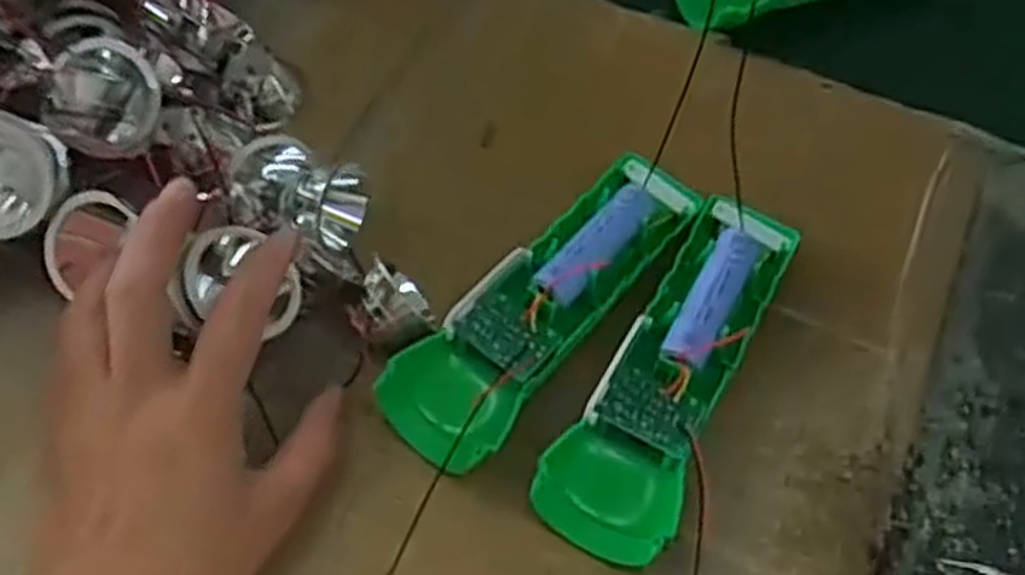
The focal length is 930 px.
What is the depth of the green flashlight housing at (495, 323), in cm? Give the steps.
Endpoints: (406, 442), (671, 177)
Actual size ≈ 14.8 cm
Size in the image = √((671 − 406)² + (442 − 177)²) = 375 px
Depth = focal length × actual size / size in the image = 930 × 14.8 / 375 = 36.7 cm
